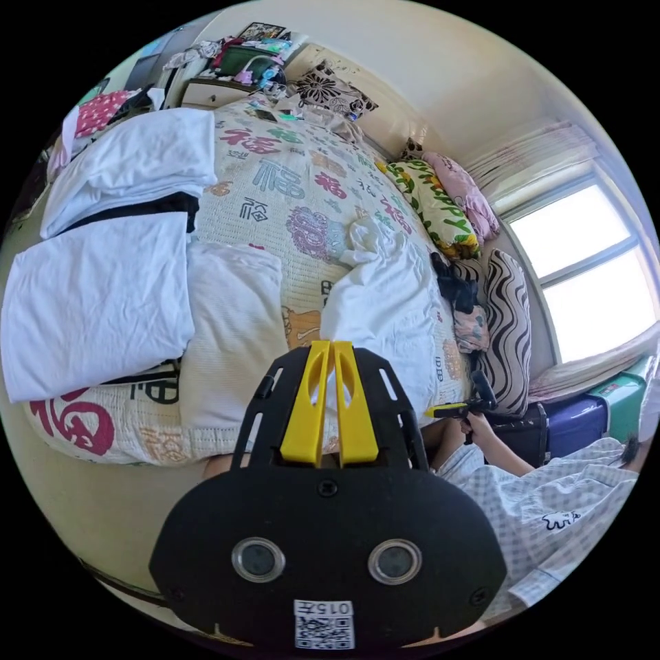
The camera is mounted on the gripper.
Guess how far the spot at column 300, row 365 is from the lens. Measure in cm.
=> It's 10.0 cm away.
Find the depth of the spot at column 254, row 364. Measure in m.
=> It's roughly 0.240 m from the lens.
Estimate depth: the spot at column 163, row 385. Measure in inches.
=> Its depth is about 7.6 in.
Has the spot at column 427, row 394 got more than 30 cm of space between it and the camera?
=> Yes.
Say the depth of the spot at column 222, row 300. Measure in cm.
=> I'd estimate 23.2 cm.
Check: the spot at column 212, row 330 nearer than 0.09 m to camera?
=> No.
